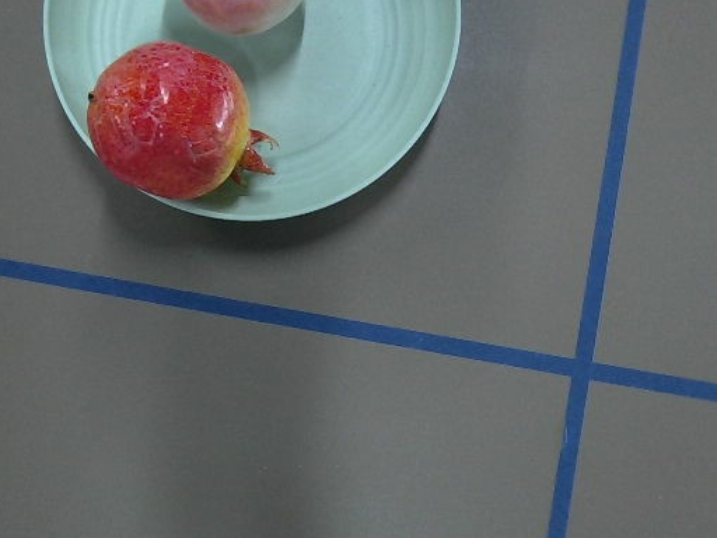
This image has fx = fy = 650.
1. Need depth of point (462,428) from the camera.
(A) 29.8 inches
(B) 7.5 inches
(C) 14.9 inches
(C)
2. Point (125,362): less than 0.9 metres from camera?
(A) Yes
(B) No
(A)
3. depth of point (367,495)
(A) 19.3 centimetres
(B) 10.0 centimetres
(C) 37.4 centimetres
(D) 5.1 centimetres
(C)
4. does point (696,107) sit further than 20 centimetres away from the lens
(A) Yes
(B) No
(A)
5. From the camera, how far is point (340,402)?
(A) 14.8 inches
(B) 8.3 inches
(A)
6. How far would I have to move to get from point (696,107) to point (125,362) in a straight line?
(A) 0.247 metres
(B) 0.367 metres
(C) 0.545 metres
(B)
